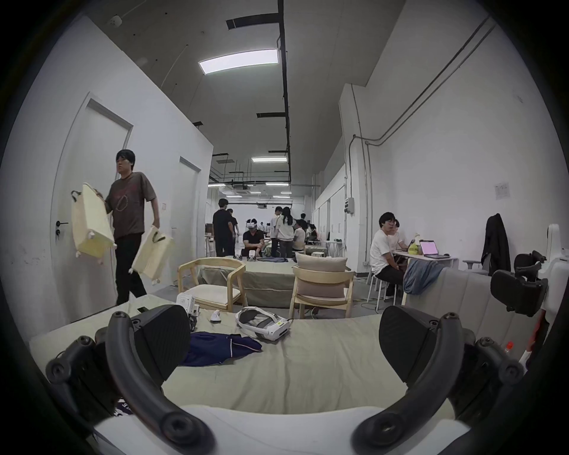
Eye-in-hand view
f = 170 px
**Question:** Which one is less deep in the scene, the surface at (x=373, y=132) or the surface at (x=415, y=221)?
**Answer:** surface at (x=415, y=221)

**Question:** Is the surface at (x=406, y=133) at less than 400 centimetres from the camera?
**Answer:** yep

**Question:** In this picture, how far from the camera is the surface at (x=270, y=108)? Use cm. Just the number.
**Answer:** 501

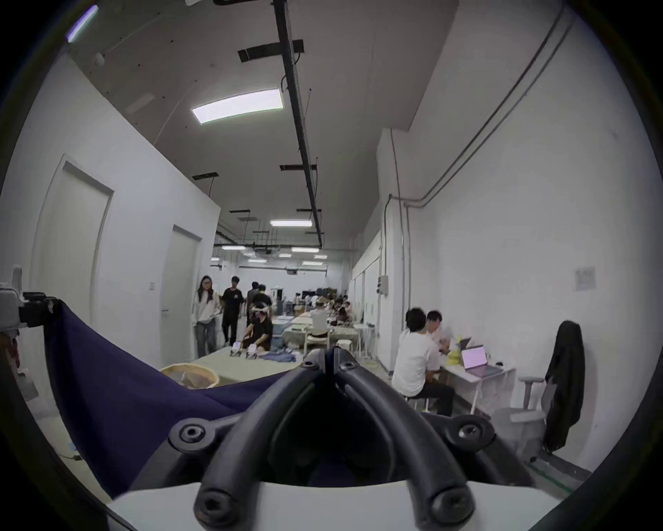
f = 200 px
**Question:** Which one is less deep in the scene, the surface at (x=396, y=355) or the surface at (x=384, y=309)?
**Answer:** surface at (x=396, y=355)

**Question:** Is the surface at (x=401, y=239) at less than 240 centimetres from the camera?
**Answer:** nope

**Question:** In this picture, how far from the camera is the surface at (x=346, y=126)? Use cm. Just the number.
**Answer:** 395

